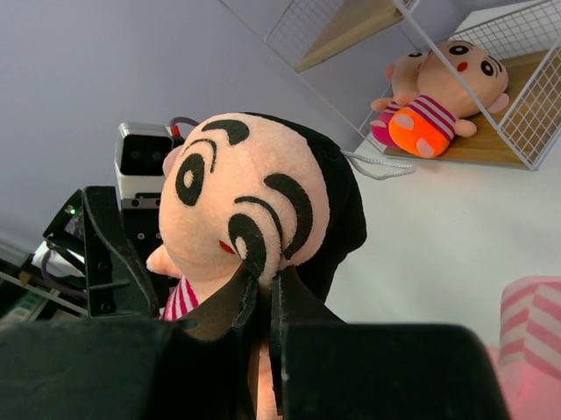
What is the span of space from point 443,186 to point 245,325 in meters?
0.50

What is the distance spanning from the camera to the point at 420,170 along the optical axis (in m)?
0.57

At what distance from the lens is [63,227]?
31.4 cm

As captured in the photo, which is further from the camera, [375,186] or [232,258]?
[375,186]

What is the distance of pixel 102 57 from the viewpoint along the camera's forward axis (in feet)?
2.20

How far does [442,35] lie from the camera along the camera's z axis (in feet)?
2.48

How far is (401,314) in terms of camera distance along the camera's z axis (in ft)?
1.46

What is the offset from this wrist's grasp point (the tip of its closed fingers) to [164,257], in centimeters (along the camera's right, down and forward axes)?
(-6.3, 0.7, 5.1)

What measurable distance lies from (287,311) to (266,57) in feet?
2.42

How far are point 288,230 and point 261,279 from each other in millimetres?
20

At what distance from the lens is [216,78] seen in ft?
2.38

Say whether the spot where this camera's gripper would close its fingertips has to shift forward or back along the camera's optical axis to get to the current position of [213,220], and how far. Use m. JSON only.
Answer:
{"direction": "back", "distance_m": 0.024}

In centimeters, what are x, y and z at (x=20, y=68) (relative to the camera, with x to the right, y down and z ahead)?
(-50.2, -27.7, 65.7)

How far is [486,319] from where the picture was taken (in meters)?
0.35

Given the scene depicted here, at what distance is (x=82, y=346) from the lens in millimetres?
33

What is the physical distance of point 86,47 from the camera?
2.164 feet

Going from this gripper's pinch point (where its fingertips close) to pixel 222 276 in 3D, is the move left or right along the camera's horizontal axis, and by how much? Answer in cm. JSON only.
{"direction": "left", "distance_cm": 1.9}

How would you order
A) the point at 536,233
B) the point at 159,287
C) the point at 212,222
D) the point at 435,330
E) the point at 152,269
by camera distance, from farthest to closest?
the point at 536,233 → the point at 159,287 → the point at 152,269 → the point at 212,222 → the point at 435,330

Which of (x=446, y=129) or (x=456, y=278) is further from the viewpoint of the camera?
(x=446, y=129)

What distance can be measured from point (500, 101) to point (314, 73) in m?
0.40

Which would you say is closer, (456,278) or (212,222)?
(212,222)

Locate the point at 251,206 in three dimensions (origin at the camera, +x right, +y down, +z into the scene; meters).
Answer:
(-0.010, -0.002, 0.115)

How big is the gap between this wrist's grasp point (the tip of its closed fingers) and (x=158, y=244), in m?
0.17

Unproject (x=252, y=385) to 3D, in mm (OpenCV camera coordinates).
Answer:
(-6, 36, 71)

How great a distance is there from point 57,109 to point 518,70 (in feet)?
2.70

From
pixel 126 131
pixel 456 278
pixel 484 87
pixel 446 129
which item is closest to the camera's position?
pixel 126 131
